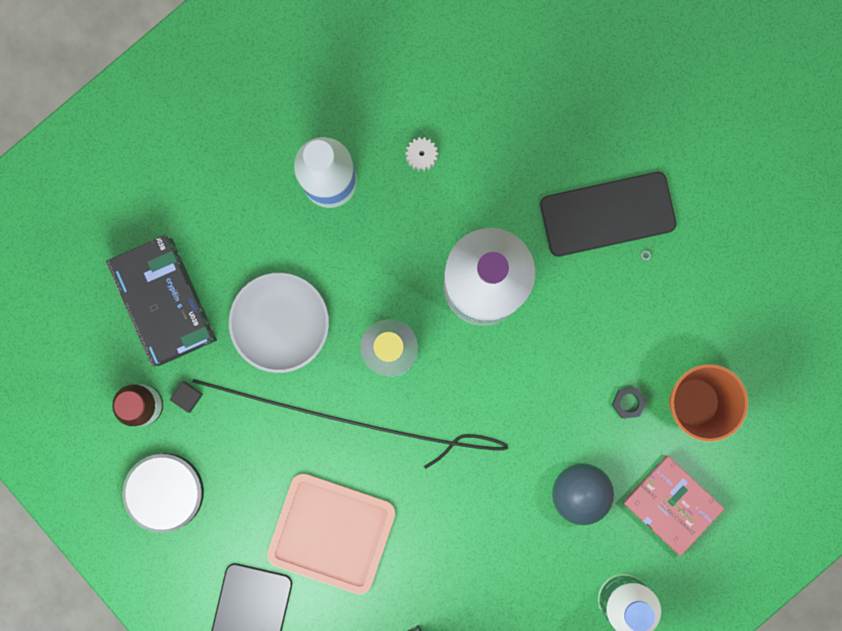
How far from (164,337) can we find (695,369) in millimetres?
562

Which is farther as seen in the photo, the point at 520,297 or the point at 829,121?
the point at 829,121

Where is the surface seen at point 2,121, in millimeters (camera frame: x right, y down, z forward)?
(-656, -305, 3054)

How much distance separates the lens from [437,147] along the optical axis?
2.15 meters

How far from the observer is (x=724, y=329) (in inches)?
84.23

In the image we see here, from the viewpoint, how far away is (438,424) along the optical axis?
7.008 ft

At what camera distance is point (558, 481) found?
82.16 inches

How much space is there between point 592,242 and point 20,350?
640mm

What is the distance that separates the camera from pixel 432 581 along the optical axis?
2.13 m

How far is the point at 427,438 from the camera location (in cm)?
213.1

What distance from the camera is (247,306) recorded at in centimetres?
213.3

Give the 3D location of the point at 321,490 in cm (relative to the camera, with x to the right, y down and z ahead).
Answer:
(-10.8, 19.2, 213.1)

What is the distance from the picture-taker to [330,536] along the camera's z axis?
6.984ft

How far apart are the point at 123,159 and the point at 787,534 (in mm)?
837

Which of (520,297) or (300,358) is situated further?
(300,358)

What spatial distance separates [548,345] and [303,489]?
31.1cm
